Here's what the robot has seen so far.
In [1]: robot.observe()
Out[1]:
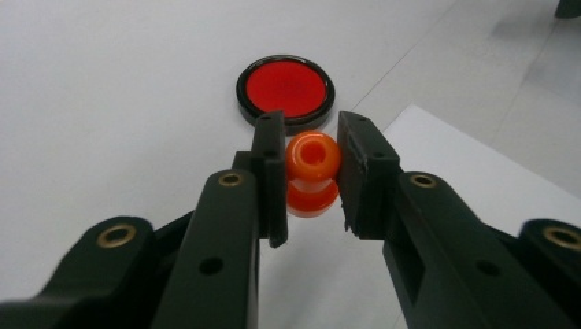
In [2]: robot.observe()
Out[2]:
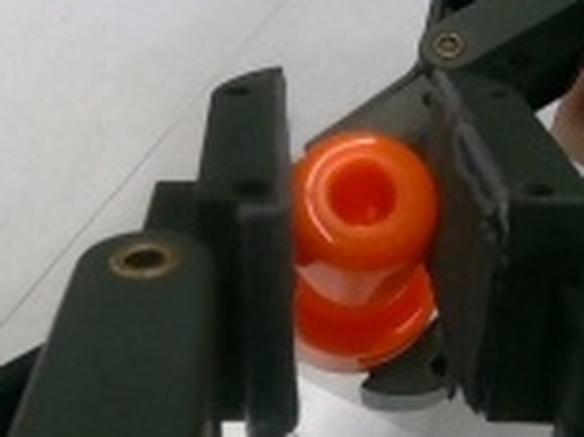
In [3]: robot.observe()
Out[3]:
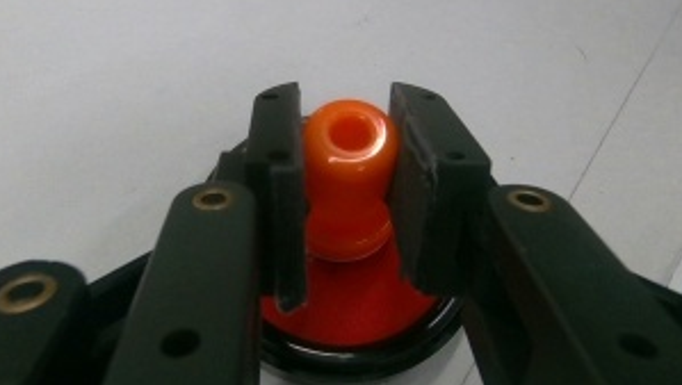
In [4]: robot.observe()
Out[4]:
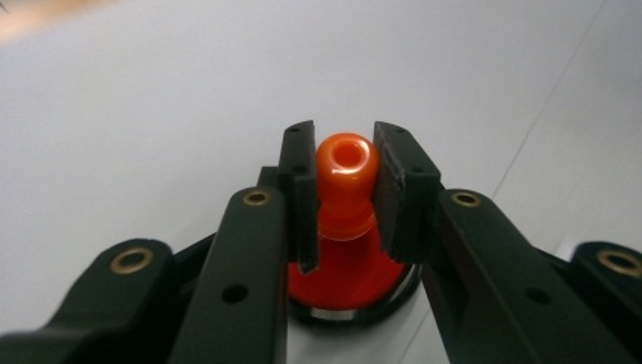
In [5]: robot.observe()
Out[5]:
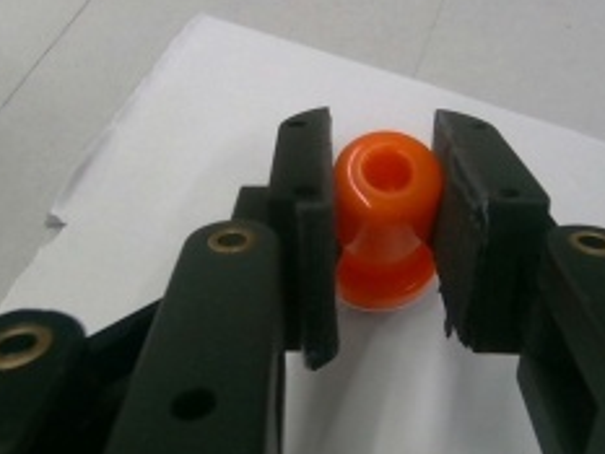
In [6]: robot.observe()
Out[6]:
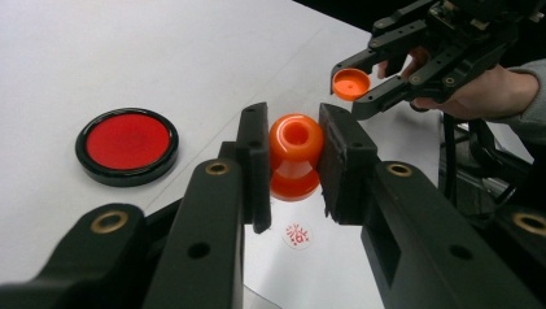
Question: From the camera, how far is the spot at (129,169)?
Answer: 19.1 centimeters.

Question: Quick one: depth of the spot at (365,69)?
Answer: 22.2 centimeters.

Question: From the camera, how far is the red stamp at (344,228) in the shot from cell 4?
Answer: 10.3 centimeters.

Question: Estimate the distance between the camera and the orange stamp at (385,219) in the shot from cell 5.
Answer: 9.1 centimeters.

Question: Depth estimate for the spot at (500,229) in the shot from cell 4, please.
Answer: 6.5 centimeters.

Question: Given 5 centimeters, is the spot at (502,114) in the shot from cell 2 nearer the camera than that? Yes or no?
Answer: No.

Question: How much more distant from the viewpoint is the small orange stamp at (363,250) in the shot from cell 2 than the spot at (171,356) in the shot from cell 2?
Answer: 3.6 centimeters.

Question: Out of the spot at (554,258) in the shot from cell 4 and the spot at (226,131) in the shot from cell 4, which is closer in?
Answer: The spot at (554,258) in the shot from cell 4.

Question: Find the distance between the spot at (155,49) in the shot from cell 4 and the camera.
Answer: 21.0 centimeters.

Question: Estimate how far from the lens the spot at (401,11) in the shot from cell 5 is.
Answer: 15.7 centimeters.

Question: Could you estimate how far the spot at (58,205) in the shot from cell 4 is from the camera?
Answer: 14.1 centimeters.

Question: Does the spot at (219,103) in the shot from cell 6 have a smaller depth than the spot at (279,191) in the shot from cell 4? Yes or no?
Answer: No.

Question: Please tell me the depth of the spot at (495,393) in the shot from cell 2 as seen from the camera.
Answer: 8.7 centimeters.

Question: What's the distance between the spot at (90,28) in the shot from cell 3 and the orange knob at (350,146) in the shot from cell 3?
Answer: 11.3 centimeters.

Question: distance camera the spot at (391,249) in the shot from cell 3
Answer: 10.8 centimeters.

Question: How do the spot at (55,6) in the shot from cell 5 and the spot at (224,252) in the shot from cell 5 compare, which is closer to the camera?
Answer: The spot at (224,252) in the shot from cell 5.

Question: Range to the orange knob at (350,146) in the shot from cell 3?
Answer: 9.9 centimeters.

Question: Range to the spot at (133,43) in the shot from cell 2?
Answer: 30.0 centimeters.

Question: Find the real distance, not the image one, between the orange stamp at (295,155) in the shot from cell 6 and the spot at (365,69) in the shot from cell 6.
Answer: 15.7 centimeters.

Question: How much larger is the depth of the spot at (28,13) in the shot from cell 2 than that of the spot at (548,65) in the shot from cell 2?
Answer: 14.7 centimeters.

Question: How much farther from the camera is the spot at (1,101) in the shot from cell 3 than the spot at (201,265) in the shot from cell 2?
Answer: 6.4 centimeters.

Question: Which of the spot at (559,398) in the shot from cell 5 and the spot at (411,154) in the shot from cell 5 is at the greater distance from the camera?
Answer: The spot at (411,154) in the shot from cell 5.

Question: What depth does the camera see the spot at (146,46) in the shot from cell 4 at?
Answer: 21.2 centimeters.

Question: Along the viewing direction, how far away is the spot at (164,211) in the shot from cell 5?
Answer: 12.8 centimeters.

